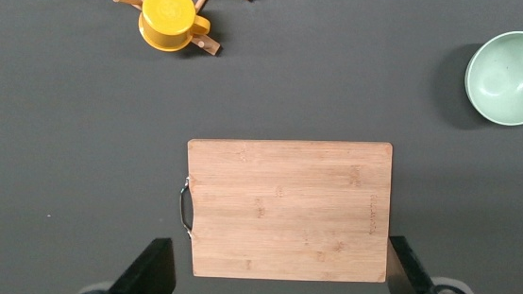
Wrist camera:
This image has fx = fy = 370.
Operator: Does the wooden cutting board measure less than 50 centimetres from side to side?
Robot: yes
